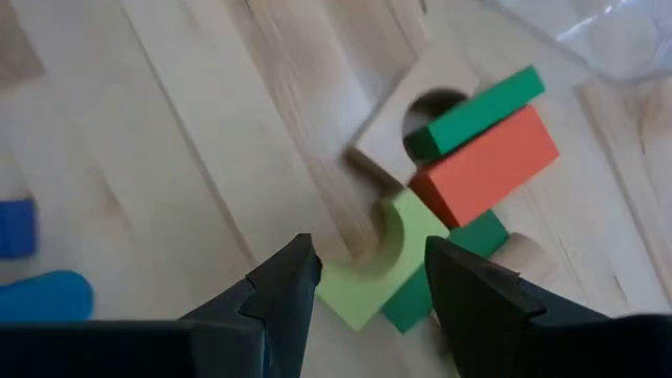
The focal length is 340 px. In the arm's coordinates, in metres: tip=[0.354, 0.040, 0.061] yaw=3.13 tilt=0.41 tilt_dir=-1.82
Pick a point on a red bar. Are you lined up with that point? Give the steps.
Red bar: pixel (483, 166)
Going straight down, the gripper lands at: (349, 231)
Error right in the picture ≈ 0.056 m
Error up in the picture ≈ 0.031 m
Picture right, in the arm's axes = (cos(yaw), sin(yaw)) = (cos(3.13), sin(3.13)) = (-1.000, 0.012)
Picture up, in the arm's axes = (-sin(yaw), cos(yaw)) = (-0.012, -1.000)
Move = error right * picture right + error up * picture up = 0.056 * (-1.000, 0.012) + 0.031 * (-0.012, -1.000) = (-0.056, -0.030) m
Goal = tip + move = (0.354, 0.040) + (-0.056, -0.030) = (0.298, 0.010) m
Length of the move = sqrt((-0.056)^2 + (-0.030)^2) = 0.064 m
Lined up (within 0.02 m)? 0.064 >= 0.02, so no
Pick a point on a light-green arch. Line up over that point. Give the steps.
Light-green arch: pixel (374, 275)
Going straight down, the gripper lands at: (349, 231)
Error right in the picture ≈ 0.008 m
Error up in the picture ≈ -0.018 m
Picture right, in the arm's axes = (cos(yaw), sin(yaw)) = (cos(3.13), sin(3.13)) = (-1.000, 0.012)
Picture up, in the arm's axes = (-sin(yaw), cos(yaw)) = (-0.012, -1.000)
Move = error right * picture right + error up * picture up = 0.008 * (-1.000, 0.012) + (-0.018) * (-0.012, -1.000) = (-0.008, 0.018) m
Goal = tip + move = (0.354, 0.040) + (-0.008, 0.018) = (0.346, 0.058) m
Length of the move = sqrt((-0.008)^2 + 0.018^2) = 0.01970 m
Already lined up (within 0.02 m)? 0.01970 < 0.02, so yes
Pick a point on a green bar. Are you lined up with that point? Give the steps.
Green bar: pixel (478, 110)
Going straight down, the gripper lands at: (349, 231)
Error right in the picture ≈ 0.054 m
Error up in the picture ≈ 0.056 m
Picture right, in the arm's axes = (cos(yaw), sin(yaw)) = (cos(3.13), sin(3.13)) = (-1.000, 0.012)
Picture up, in the arm's axes = (-sin(yaw), cos(yaw)) = (-0.012, -1.000)
Move = error right * picture right + error up * picture up = 0.054 * (-1.000, 0.012) + 0.056 * (-0.012, -1.000) = (-0.055, -0.055) m
Goal = tip + move = (0.354, 0.040) + (-0.055, -0.055) = (0.299, -0.015) m
Length of the move = sqrt((-0.055)^2 + (-0.055)^2) = 0.078 m
Lined up (within 0.02 m)? 0.078 >= 0.02, so no
